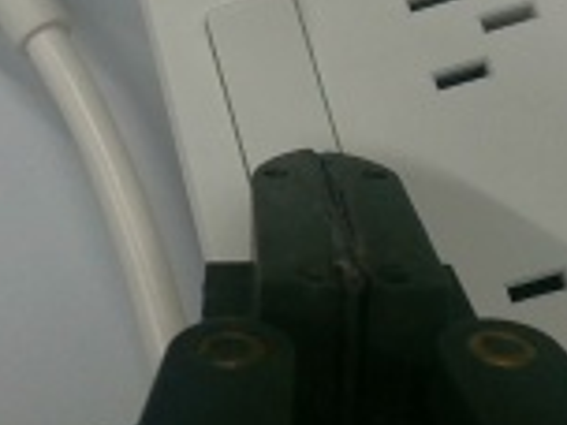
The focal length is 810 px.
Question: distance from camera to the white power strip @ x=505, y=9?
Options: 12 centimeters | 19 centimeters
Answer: 12 centimeters

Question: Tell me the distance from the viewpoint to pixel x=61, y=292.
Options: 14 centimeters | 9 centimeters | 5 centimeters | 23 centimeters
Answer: 14 centimeters

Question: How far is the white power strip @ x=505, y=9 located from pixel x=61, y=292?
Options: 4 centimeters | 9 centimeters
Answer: 9 centimeters

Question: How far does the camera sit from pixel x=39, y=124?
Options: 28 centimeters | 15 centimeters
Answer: 15 centimeters

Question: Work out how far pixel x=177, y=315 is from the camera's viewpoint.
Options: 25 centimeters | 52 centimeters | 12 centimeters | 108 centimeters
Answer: 12 centimeters

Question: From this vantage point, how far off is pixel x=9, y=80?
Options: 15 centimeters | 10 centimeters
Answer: 15 centimeters

